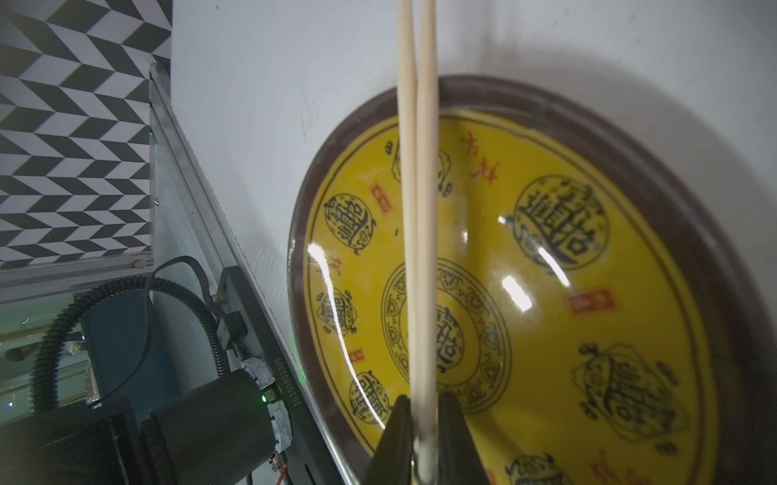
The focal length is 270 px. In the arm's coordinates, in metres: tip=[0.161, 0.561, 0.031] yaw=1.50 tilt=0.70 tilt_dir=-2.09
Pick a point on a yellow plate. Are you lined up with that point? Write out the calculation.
Yellow plate: at (547, 357)
Going straight down, the gripper lands at: (424, 391)
Error right in the picture ~ 0.039 m
Error up in the picture ~ 0.028 m
Picture right, in the arm's axes = (cos(yaw), sin(yaw)) = (cos(1.50), sin(1.50)) = (0.071, 0.997)
Picture up, in the arm's axes = (-sin(yaw), cos(yaw)) = (-0.997, 0.071)
Move = error right * picture right + error up * picture up = 0.039 * (0.071, 0.997) + 0.028 * (-0.997, 0.071) = (-0.025, 0.041) m
Target = tip + move = (0.161, 0.561) + (-0.025, 0.041) = (0.136, 0.602) m
Distance to move = sqrt((-0.025)**2 + 0.041**2) = 0.048 m
Lined up (within 0.02 m)? 0.048 >= 0.02, so no
